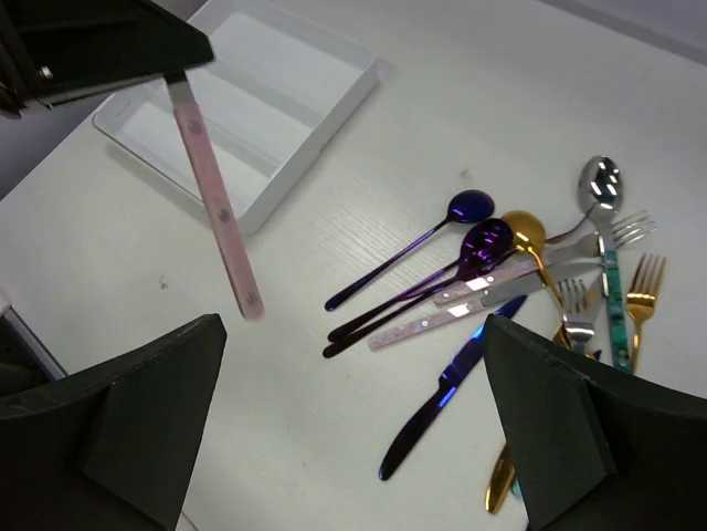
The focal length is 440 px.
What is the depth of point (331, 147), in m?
0.51
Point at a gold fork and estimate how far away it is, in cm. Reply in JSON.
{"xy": [642, 298], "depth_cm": 39.5}
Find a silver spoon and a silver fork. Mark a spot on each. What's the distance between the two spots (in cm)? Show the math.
Silver spoon: at (600, 194), depth ~ 42.5 cm
Silver fork: at (578, 318), depth ~ 39.4 cm
Gap in the image plane ~ 12.4 cm
Depth gap = 42.5 - 39.4 = 3.1 cm
Distance = sqrt(gap in the image plane**2 + depth gap**2) = sqrt(12.4**2 + 3.1**2) = 12.8 cm
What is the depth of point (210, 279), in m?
0.48
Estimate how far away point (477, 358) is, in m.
0.40
